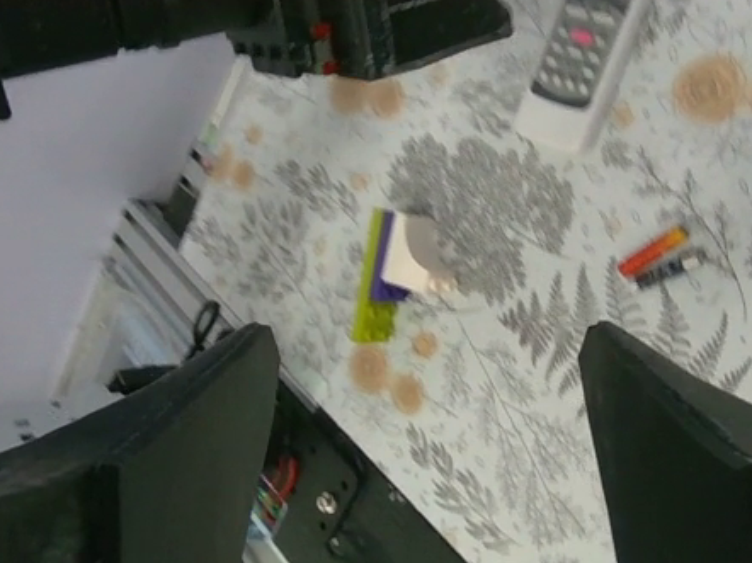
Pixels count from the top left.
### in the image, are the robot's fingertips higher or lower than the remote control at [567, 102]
lower

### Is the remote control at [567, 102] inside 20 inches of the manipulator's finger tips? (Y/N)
Y

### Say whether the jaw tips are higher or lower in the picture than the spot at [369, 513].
higher

